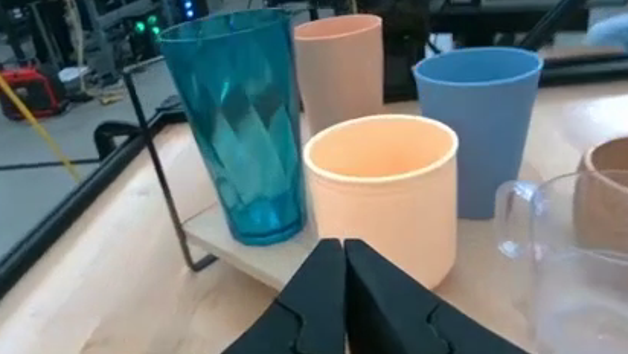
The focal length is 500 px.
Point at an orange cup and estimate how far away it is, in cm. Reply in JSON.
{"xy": [380, 159], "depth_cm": 31.5}
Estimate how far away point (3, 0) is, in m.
3.77
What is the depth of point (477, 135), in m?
0.31
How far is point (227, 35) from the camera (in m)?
0.28
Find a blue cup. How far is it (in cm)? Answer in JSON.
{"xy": [468, 72], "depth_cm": 36.0}
